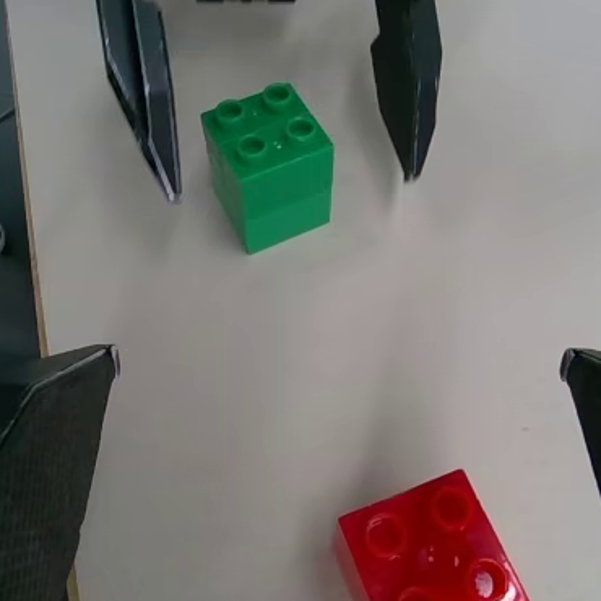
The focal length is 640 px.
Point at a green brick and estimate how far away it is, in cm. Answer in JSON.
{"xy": [272, 156], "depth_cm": 17.8}
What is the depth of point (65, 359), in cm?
9.0
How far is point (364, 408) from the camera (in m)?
0.183
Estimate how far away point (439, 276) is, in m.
0.205
